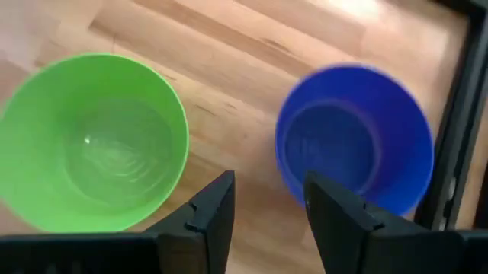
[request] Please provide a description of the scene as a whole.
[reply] A bright green bowl and a blue bowl rest on a light brown wooden surface, with the green one on the left and the blue one on the right. Two black gripper fingers extend into view from the bottom edge, and a black frame-like object runs along the right side.
[request] how far left-right is the green bowl at pixel (92, 141) relative to the hand
[reply] left by 138 mm
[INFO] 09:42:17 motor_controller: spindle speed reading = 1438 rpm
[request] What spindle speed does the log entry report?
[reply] The log entry reports a spindle speed of 1438 rpm.
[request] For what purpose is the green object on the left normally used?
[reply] Holding or serving food.
